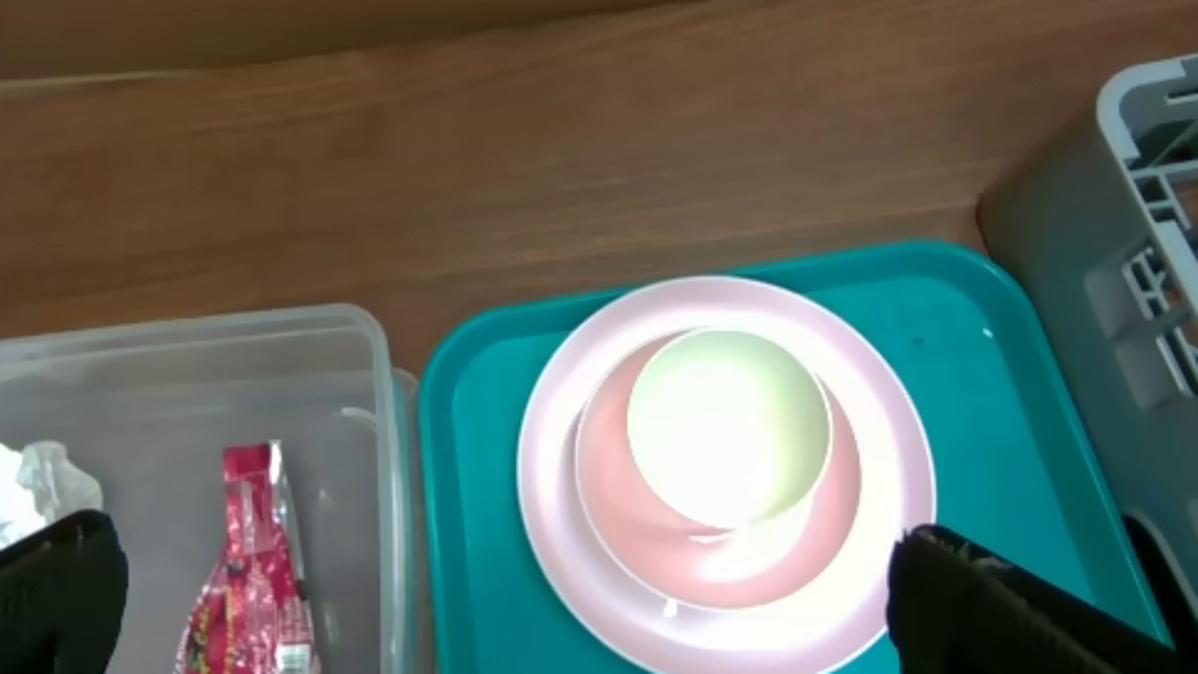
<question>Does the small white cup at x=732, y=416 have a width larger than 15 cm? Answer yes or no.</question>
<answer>No</answer>
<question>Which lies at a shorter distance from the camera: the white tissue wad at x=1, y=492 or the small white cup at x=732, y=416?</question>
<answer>The small white cup</answer>
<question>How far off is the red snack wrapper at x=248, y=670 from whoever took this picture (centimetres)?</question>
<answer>35.7 cm</answer>
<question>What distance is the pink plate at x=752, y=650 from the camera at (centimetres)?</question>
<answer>34.2 cm</answer>
